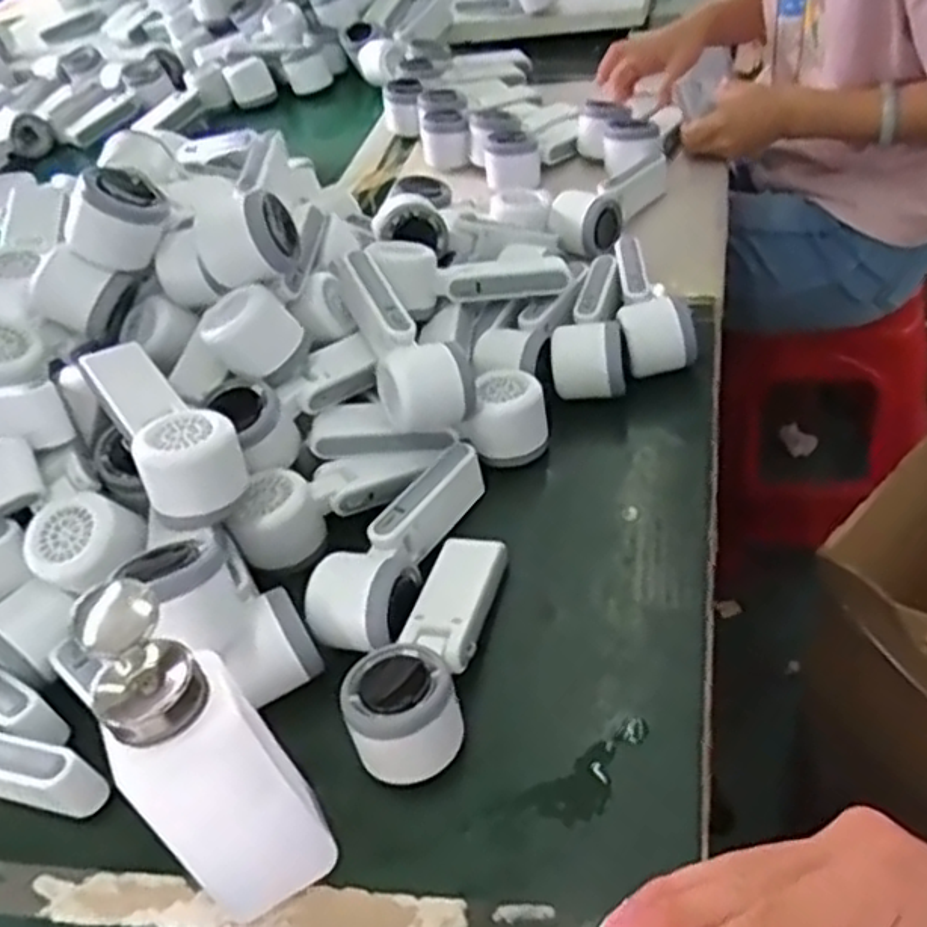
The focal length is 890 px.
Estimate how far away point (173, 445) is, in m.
0.555
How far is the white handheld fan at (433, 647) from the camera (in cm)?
52.9
